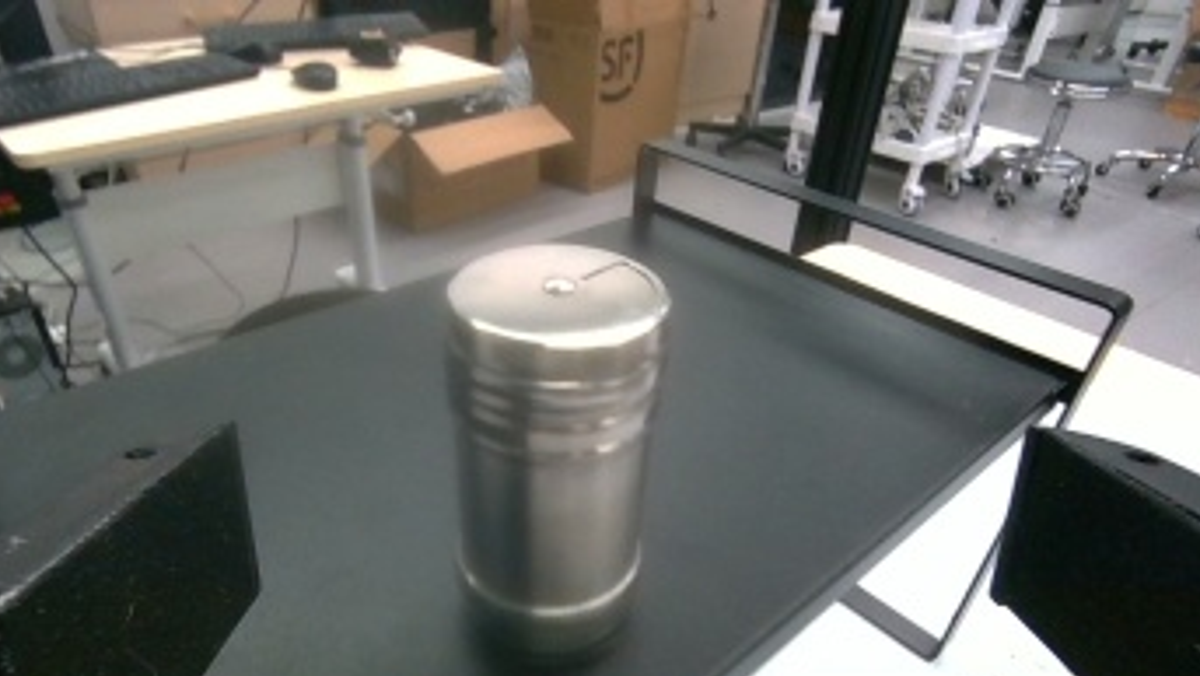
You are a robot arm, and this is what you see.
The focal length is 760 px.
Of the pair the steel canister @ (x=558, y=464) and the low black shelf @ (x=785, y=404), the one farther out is the low black shelf.
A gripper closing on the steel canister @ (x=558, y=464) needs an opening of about 3.5 centimetres.
